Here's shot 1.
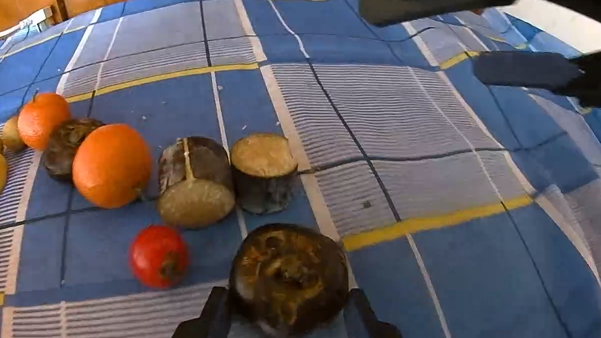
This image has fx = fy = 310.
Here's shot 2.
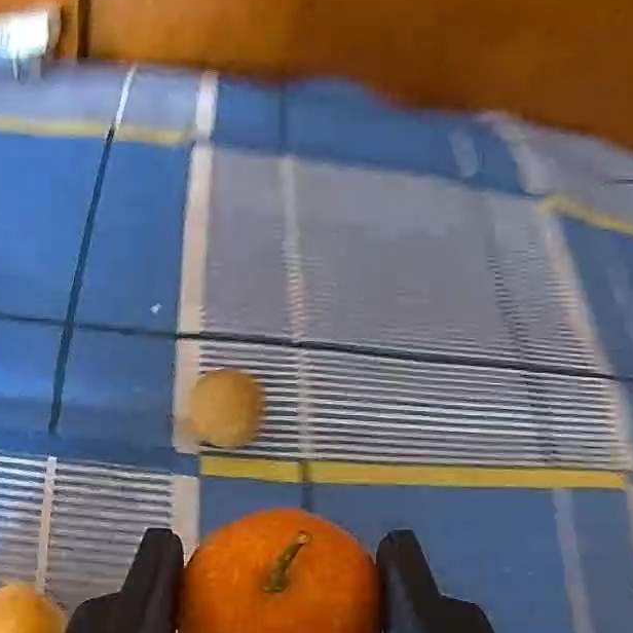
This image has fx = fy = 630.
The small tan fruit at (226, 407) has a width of 23 millimetres.
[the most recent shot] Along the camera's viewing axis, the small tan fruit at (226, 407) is 183 millimetres out.
